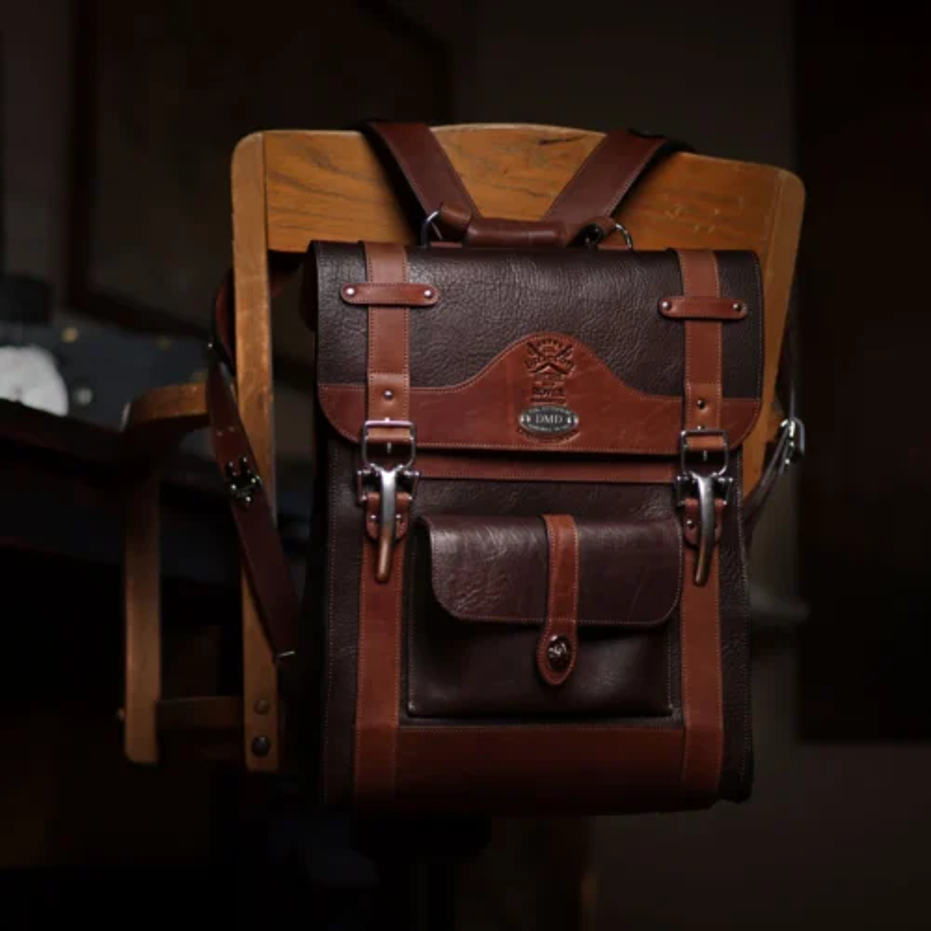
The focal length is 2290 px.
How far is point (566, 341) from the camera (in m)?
1.663
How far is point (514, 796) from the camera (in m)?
1.622
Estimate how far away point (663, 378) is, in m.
1.680
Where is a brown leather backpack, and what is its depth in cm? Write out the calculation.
Pixel: (516, 509)
Opposite edges: (511, 810), (611, 134)
Apparent size = √((611 − 511)² + (810 − 134)²) = 683 px
Physical size ≈ 49.2 cm
Depth = focal length × physical size ÷ apparent size = 2290 × 49.2 ÷ 683 = 165.0 cm
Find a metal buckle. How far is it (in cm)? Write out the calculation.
Pixel: (386, 488)
Opposite edges: (384, 581), (388, 421)
Apparent size = √((388 − 384)² + (581 − 421)²) = 160 px
Physical size ≈ 11.4 cm
Depth = focal length × physical size ÷ apparent size = 2290 × 11.4 ÷ 160 = 163.2 cm
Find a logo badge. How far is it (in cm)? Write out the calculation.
Pixel: (548, 388)
Opposite edges: (548, 337), (548, 434)
Apparent size = 434 − 337 = 97 px
Physical size ≈ 7.0 cm
Depth = focal length × physical size ÷ apparent size = 2290 × 7.0 ÷ 97 = 165.3 cm
